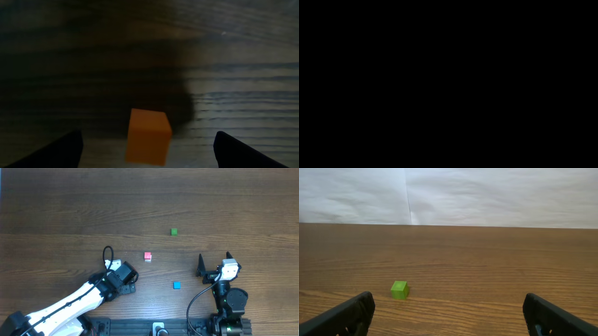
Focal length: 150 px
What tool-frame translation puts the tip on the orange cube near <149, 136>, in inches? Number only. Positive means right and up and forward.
(+0.1, +0.3, -0.2)
